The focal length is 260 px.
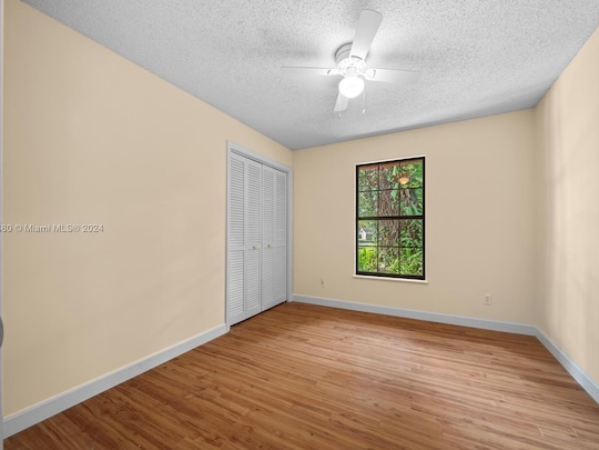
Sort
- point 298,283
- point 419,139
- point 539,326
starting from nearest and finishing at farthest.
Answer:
1. point 539,326
2. point 419,139
3. point 298,283

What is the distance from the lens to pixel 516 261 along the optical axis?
9.31 ft

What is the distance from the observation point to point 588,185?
1.79 metres

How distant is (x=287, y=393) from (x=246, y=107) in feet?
9.22

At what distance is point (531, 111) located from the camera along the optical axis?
278 cm

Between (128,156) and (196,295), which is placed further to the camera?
(196,295)

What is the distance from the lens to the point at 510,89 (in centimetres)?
242

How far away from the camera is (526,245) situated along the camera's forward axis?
2797mm

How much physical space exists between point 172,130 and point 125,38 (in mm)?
734

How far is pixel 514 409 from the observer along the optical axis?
1.62 meters

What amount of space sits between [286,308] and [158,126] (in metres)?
2.88

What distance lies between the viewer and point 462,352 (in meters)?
2.41

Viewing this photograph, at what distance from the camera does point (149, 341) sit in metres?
2.33

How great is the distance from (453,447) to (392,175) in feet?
10.1

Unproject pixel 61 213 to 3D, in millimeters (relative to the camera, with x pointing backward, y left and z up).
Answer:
(-1862, 1581, 72)

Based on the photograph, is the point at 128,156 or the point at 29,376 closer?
the point at 29,376

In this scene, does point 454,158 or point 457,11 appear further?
point 454,158

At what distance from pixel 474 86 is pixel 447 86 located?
0.83ft

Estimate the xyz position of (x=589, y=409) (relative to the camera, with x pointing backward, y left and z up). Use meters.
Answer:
(-1.59, -1.94, -1.23)

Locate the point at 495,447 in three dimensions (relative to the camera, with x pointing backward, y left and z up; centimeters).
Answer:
(-136, -110, -124)

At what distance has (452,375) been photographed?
2.05 metres

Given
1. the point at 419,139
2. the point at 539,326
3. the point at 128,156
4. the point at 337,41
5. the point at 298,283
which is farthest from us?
the point at 298,283

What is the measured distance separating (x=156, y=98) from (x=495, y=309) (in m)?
4.22
